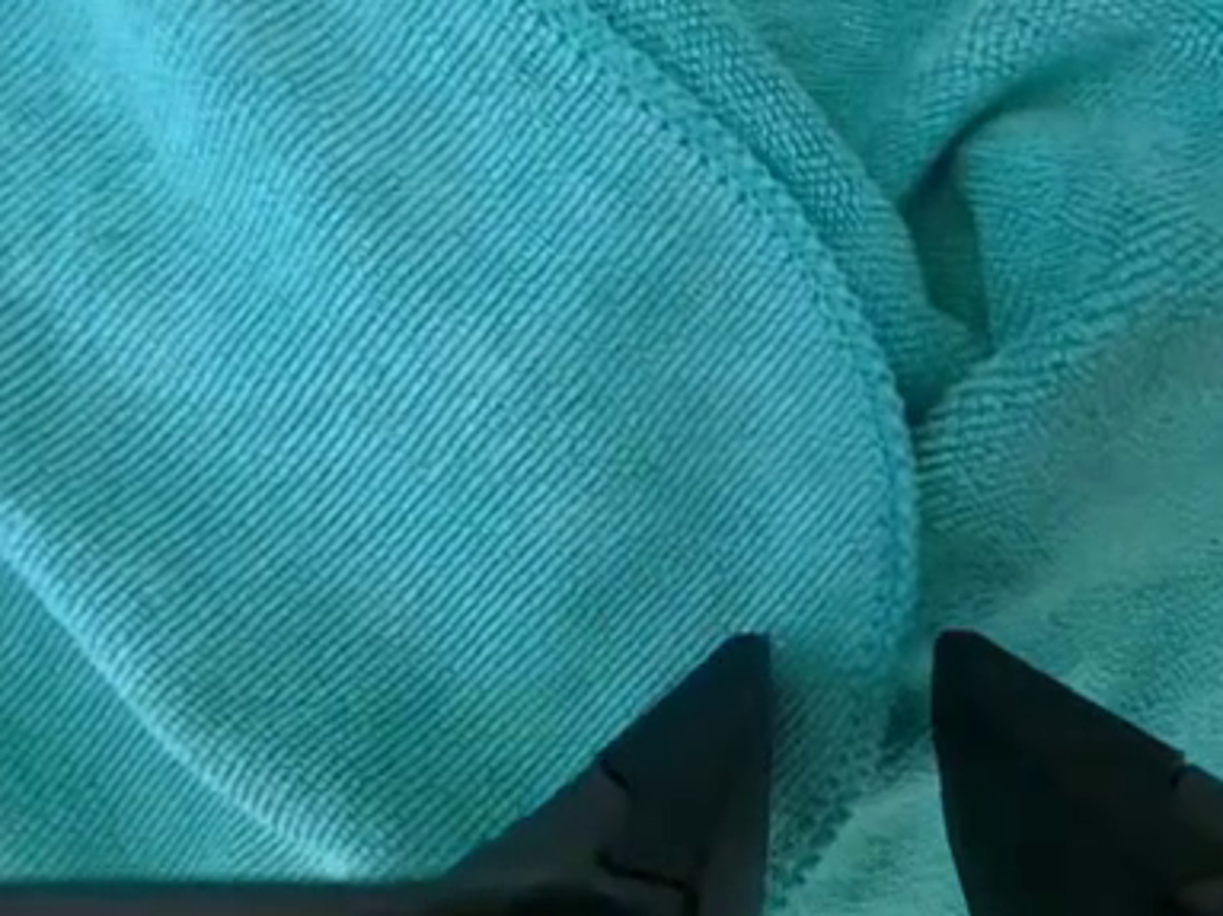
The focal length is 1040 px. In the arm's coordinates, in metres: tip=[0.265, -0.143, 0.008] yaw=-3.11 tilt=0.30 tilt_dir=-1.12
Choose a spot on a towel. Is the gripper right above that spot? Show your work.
Towel: pixel (854, 531)
Spot straight below the gripper: (864, 687)
Offset right in the image ≈ -0.001 m
Offset up in the image ≈ 0.018 m
Image right, in the arm's axes = (cos(yaw), sin(yaw)) = (cos(-3.11), sin(-3.11)) = (-1.000, -0.032)
Image up, in the arm's axes = (-sin(yaw), cos(yaw)) = (0.032, -1.000)
Move = offset right × image right + offset up × image up = -0.001 × (-1.000, -0.032) + 0.018 × (0.032, -1.000) = (0.002, -0.018) m
New position = tip + move = (0.265, -0.143) + (0.002, -0.018) = (0.267, -0.161) m
Length of the move = √(0.002² + (-0.018)²) = 0.018 m
Lined up (within 0.02 m)? 0.018 < 0.02, so yes
